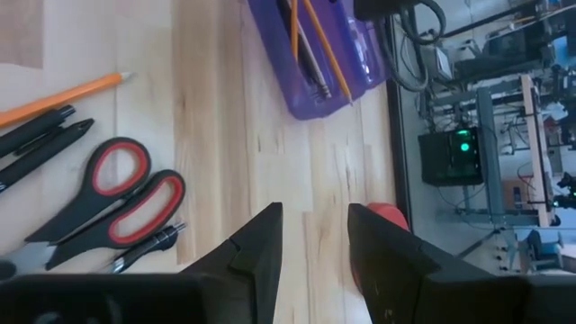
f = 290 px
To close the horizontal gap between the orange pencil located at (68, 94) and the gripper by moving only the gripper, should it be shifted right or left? Left
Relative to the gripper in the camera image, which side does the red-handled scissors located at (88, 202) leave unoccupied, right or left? Right
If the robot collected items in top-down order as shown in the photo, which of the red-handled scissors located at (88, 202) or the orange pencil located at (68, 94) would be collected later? The red-handled scissors
